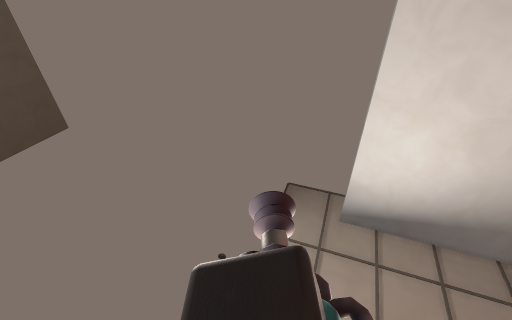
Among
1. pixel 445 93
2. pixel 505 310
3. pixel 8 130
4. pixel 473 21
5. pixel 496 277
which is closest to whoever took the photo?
pixel 473 21

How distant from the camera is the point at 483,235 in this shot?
2.645 meters

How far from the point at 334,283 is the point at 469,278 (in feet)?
4.620

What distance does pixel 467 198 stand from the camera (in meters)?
2.485

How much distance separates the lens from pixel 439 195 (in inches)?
101.22

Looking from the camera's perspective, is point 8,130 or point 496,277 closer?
point 496,277

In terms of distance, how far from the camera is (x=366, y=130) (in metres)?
2.464

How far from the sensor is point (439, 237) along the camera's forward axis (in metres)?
2.850

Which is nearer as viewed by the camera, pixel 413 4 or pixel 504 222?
pixel 413 4

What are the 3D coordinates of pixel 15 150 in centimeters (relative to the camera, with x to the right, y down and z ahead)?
(-483.2, -19.1, 506.2)

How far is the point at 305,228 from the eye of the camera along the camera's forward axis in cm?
316.3

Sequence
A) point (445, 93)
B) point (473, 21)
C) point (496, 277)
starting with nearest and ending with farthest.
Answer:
1. point (473, 21)
2. point (445, 93)
3. point (496, 277)

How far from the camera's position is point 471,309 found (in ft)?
7.773

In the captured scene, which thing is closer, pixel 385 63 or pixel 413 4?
pixel 413 4

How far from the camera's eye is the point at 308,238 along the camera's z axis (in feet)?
9.977

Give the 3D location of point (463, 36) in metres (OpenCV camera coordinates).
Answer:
(1.506, -0.897, 1.829)

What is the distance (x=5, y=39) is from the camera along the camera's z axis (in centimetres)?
459.1

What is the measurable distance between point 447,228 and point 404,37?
2.097 meters

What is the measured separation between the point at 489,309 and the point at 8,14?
26.600ft

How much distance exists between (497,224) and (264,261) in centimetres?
350.8

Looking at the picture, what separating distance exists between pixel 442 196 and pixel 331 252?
1.279m

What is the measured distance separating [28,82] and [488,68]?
7097 millimetres

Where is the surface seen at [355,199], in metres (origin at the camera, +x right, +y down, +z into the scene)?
(1.172, 0.465, 2.967)
